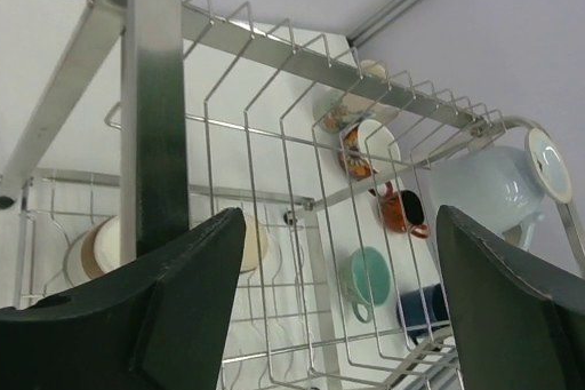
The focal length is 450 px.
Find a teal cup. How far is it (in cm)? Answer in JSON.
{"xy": [357, 288], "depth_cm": 68.5}
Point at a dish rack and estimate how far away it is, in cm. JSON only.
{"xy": [237, 154], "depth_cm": 69.7}
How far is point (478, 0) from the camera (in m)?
0.872
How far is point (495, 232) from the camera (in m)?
0.384
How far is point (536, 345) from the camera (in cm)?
7.4
